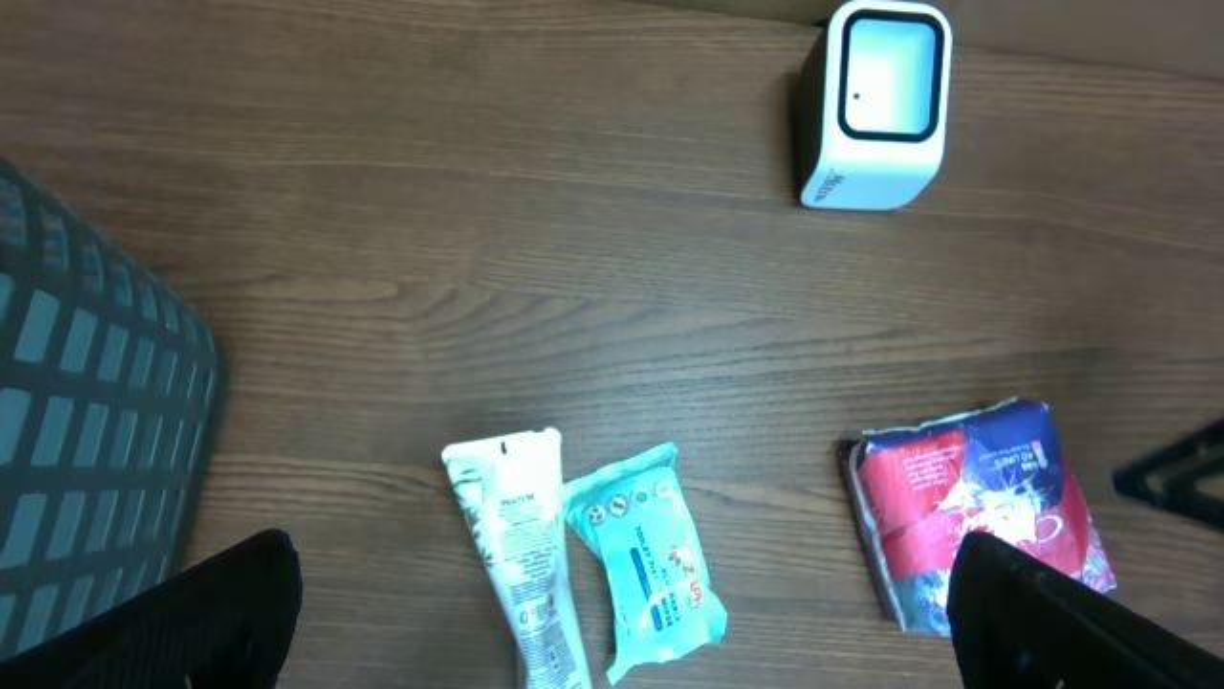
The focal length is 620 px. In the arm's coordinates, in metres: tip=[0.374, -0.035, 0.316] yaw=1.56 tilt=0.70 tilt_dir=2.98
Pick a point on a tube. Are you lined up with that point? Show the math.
Tube: at (503, 469)
Spot straight below the gripper: (552, 514)
Gap right in the picture ≈ -0.031 m
Gap up in the picture ≈ 0.027 m
Picture right, in the arm's axes = (cos(yaw), sin(yaw)) = (cos(1.56), sin(1.56)) = (0.011, 1.000)
Picture up, in the arm's axes = (-sin(yaw), cos(yaw)) = (-1.000, 0.011)
Move = gap right · picture right + gap up · picture up = -0.031 · (0.011, 1.000) + 0.027 · (-1.000, 0.011) = (-0.027, -0.031) m
Target = tip + move = (0.374, -0.035) + (-0.027, -0.031) = (0.347, -0.066) m
Distance to move = √((-0.027)² + (-0.031)²) = 0.041 m
Lined up (within 0.02 m)? 0.041 ≥ 0.02, so no
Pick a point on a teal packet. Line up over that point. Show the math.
Teal packet: at (626, 510)
Spot straight below the gripper: (552, 514)
Gap right in the picture ≈ 0.045 m
Gap up in the picture ≈ 0.003 m
Picture right, in the arm's axes = (cos(yaw), sin(yaw)) = (cos(1.56), sin(1.56)) = (0.011, 1.000)
Picture up, in the arm's axes = (-sin(yaw), cos(yaw)) = (-1.000, 0.011)
Move = gap right · picture right + gap up · picture up = 0.045 · (0.011, 1.000) + 0.003 · (-1.000, 0.011) = (-0.003, 0.045) m
Target = tip + move = (0.374, -0.035) + (-0.003, 0.045) = (0.371, 0.010) m
Distance to move = √((-0.003)² + 0.045²) = 0.045 m
Already lined up (within 0.02 m)? 0.045 ≥ 0.02, so no
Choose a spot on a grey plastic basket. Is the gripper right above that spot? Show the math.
Grey plastic basket: at (111, 372)
Spot straight below the gripper: (552, 514)
Gap right in the picture ≈ -0.197 m
Gap up in the picture ≈ 0.061 m
Picture right, in the arm's axes = (cos(yaw), sin(yaw)) = (cos(1.56), sin(1.56)) = (0.011, 1.000)
Picture up, in the arm's axes = (-sin(yaw), cos(yaw)) = (-1.000, 0.011)
Move = gap right · picture right + gap up · picture up = -0.197 · (0.011, 1.000) + 0.061 · (-1.000, 0.011) = (-0.063, -0.196) m
Target = tip + move = (0.374, -0.035) + (-0.063, -0.196) = (0.311, -0.231) m
Distance to move = √((-0.063)² + (-0.196)²) = 0.206 m
Lined up (within 0.02 m)? 0.206 ≥ 0.02, so no
